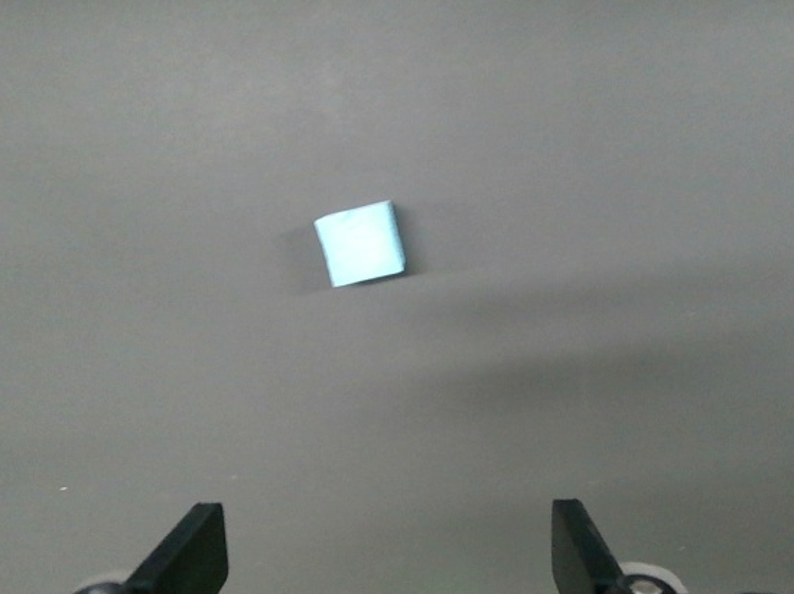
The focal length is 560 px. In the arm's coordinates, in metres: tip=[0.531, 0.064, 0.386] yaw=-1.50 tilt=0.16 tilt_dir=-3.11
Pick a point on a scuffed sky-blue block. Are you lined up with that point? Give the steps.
Scuffed sky-blue block: at (361, 247)
Where the gripper would land: (417, 291)
Gap right in the image ≈ -0.046 m
Gap up in the image ≈ 0.050 m
Image right, in the arm's axes = (cos(yaw), sin(yaw)) = (cos(-1.50), sin(-1.50)) = (0.071, -0.997)
Image up, in the arm's axes = (-sin(yaw), cos(yaw)) = (0.997, 0.071)
Move = gap right * image right + gap up * image up = -0.046 * (0.071, -0.997) + 0.050 * (0.997, 0.071) = (0.047, 0.049) m
New position = tip + move = (0.531, 0.064) + (0.047, 0.049) = (0.578, 0.113) m
Distance to move = sqrt(0.047^2 + 0.049^2) = 0.068 m
Lined up (within 0.02 m)? 0.068 >= 0.02, so no
